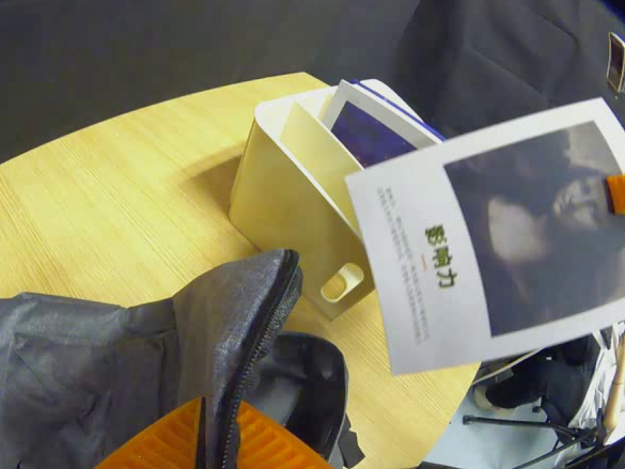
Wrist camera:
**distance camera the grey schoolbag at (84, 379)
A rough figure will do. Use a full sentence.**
The grey schoolbag at (84, 379) lies at roughly 247mm from the camera.

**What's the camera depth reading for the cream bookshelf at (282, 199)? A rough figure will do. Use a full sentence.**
The cream bookshelf at (282, 199) sits 388mm from the camera.

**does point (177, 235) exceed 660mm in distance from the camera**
no

